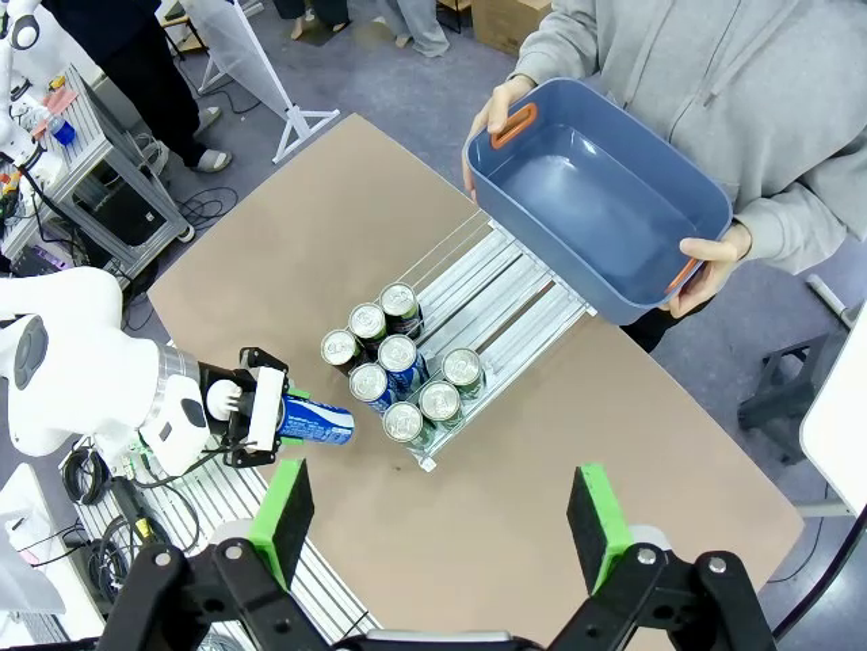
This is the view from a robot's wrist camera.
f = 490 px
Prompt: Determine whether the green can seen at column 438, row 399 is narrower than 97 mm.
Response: Yes

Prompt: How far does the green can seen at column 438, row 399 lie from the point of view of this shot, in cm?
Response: Roughly 61.4 cm.

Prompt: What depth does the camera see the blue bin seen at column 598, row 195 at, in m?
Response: Roughly 0.618 m from the viewpoint.

